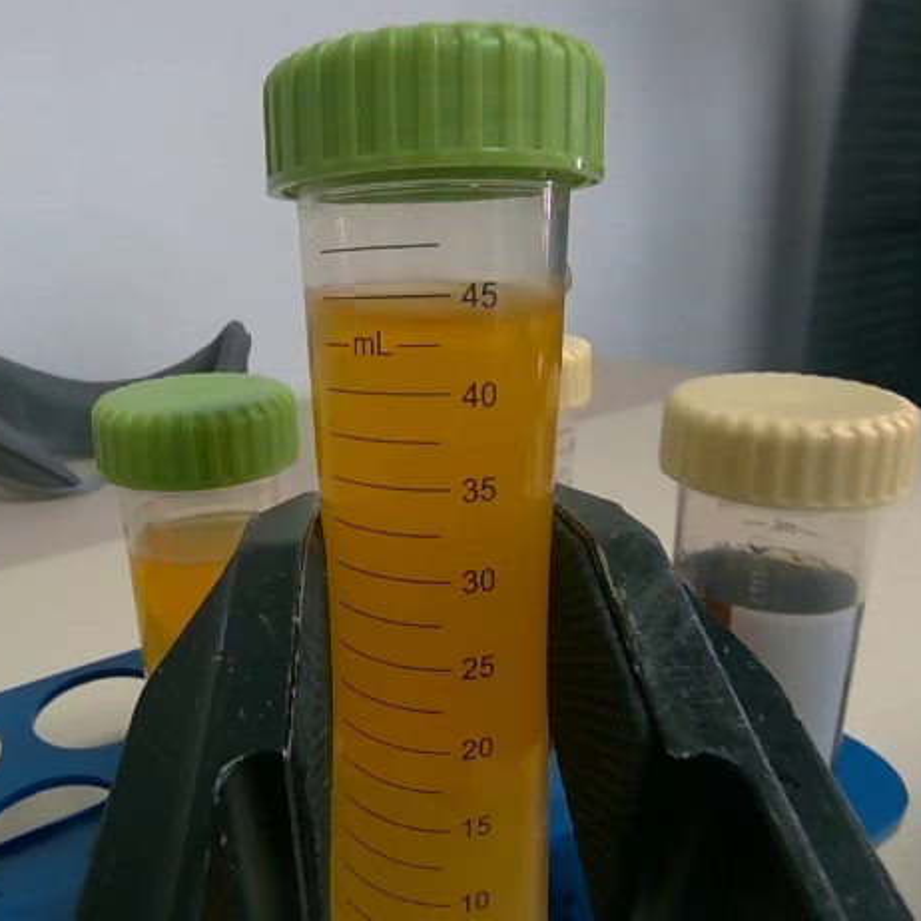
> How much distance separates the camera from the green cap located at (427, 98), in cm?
6.9 cm
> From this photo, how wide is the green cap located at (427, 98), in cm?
1.3 cm
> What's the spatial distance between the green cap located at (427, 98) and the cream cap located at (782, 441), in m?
0.097 m
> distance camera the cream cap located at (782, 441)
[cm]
13.3 cm
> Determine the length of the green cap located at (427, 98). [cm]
3.3 cm
